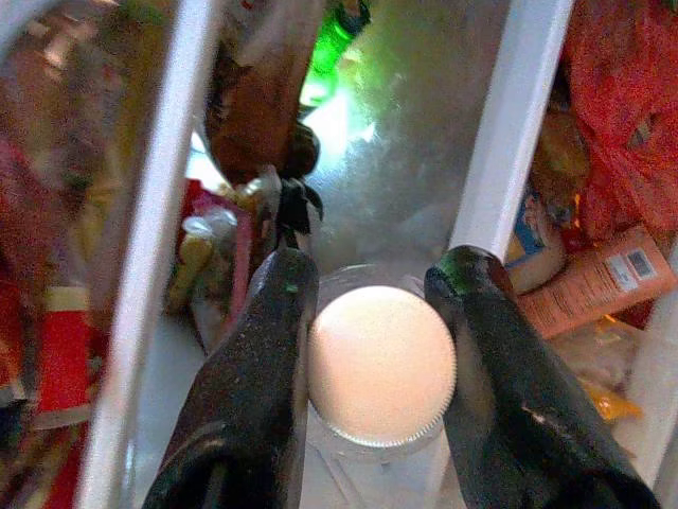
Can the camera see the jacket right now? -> No
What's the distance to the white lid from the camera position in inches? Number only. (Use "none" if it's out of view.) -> 3.0
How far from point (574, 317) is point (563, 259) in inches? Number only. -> 1.8
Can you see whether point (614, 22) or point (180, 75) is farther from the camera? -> point (614, 22)
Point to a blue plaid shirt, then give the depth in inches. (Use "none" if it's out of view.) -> none
